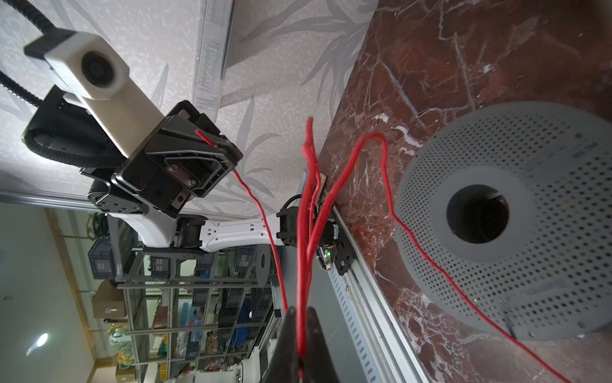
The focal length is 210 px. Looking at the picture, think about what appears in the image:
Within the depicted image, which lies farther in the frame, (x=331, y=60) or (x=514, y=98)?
(x=331, y=60)

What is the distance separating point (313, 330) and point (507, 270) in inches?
8.03

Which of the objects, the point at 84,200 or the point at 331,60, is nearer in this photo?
the point at 331,60

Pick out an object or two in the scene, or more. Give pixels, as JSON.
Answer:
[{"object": "red cable", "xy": [303, 265]}]

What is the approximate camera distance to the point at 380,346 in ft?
1.24

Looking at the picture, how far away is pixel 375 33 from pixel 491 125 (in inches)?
17.00

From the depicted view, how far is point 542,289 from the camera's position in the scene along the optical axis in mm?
163

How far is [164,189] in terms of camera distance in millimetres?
205

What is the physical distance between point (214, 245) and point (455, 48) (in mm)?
563

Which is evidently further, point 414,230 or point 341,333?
point 341,333

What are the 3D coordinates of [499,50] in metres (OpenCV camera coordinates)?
(0.254, -0.168, 0.271)

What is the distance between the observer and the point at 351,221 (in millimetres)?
509

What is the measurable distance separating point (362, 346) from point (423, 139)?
37.4 cm

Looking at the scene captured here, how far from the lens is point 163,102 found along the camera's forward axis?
61.3 cm

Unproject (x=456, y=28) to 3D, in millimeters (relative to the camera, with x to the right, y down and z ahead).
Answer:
(243, -235, 329)

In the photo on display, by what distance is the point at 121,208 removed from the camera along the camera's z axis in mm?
300

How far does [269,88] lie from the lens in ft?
2.13

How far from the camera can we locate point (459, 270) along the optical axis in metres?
0.22
